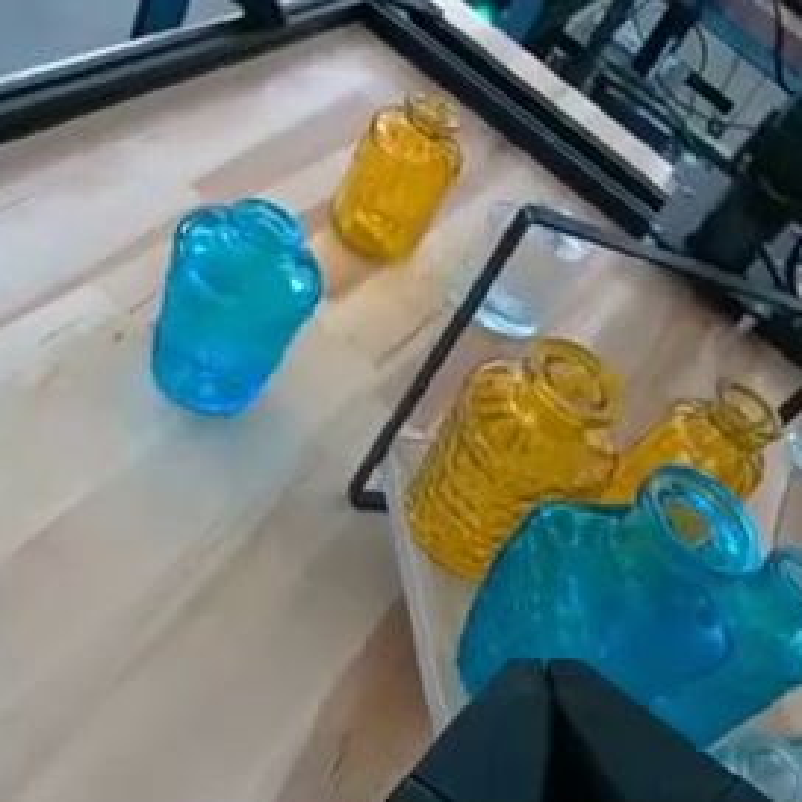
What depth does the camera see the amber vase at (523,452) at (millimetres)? 378 millimetres
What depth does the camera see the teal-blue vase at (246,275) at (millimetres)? 418 millimetres
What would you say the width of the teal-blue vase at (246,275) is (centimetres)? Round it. 6 centimetres
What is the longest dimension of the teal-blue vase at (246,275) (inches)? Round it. 4 inches
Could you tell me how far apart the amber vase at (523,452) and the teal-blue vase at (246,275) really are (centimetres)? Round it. 15 centimetres
